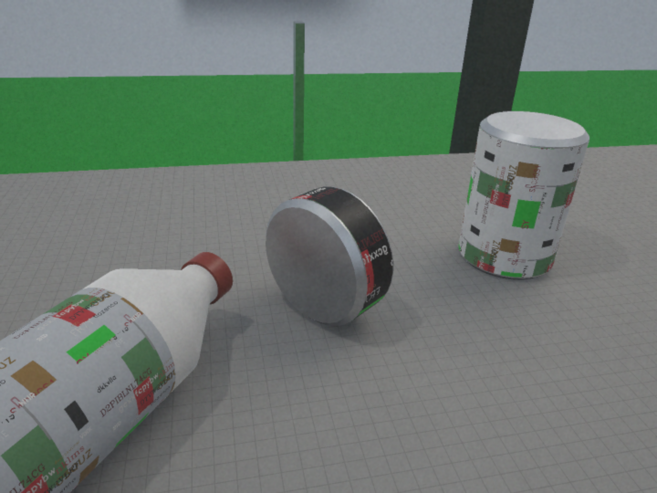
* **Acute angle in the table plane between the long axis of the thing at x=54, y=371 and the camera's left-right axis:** 65°
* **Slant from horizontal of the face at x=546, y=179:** 90°
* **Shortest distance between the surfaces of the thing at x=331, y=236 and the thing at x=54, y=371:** 0.03 m
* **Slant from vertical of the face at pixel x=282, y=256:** 0°
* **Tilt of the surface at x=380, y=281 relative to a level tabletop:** 90°
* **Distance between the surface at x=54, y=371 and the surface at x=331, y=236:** 0.15 m
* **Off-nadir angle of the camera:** 60°
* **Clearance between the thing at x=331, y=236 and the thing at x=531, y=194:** 0.10 m
